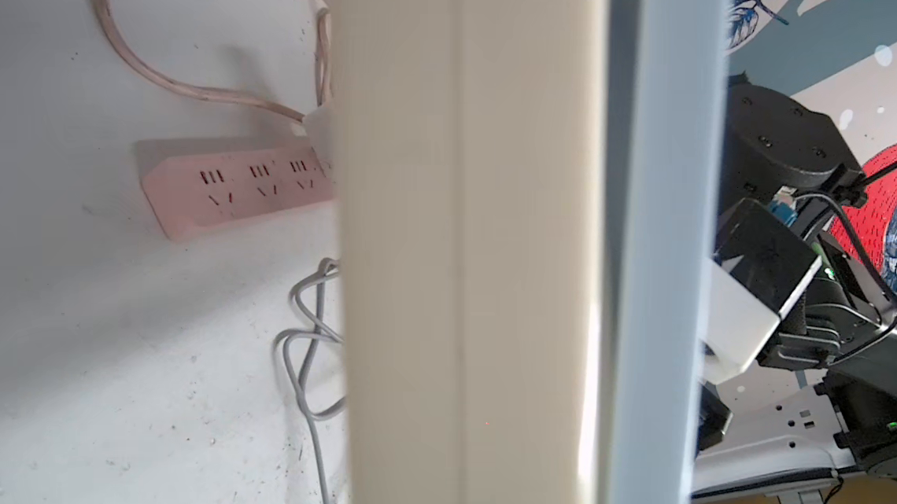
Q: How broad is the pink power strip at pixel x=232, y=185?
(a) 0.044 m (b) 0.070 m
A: a
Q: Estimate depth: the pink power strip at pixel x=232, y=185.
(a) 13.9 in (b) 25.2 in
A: a
